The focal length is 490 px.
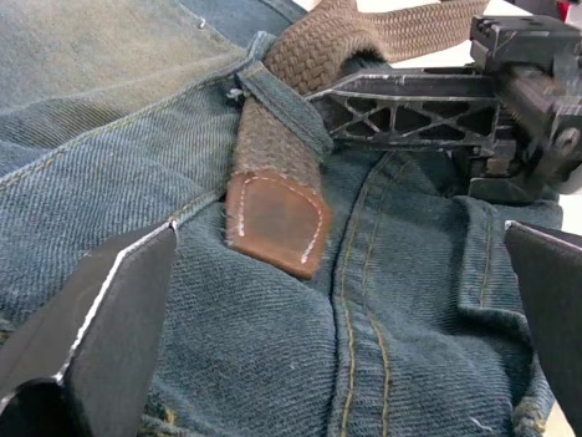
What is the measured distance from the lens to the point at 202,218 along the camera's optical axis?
136mm

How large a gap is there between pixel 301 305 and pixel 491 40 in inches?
4.32

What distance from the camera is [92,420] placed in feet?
0.207

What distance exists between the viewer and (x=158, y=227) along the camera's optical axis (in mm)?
92

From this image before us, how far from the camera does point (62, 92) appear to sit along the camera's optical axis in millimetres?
168

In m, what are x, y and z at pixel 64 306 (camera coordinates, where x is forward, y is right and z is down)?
(0.067, -0.031, 0.012)

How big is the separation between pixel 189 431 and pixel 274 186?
0.265 feet

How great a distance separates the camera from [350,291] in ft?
0.460

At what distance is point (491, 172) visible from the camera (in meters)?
0.179

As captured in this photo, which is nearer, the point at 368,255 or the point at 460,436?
the point at 460,436

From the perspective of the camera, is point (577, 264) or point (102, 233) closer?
point (577, 264)

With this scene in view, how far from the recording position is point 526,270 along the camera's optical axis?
3.66 inches

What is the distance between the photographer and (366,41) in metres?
0.218

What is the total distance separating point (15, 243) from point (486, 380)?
0.107 metres

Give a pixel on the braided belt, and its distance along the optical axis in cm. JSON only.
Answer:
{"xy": [285, 155], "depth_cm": 16.3}

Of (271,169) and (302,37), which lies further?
(302,37)

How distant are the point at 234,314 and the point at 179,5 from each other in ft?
0.637

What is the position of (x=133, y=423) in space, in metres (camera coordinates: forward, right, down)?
(0.073, -0.023, 0.030)
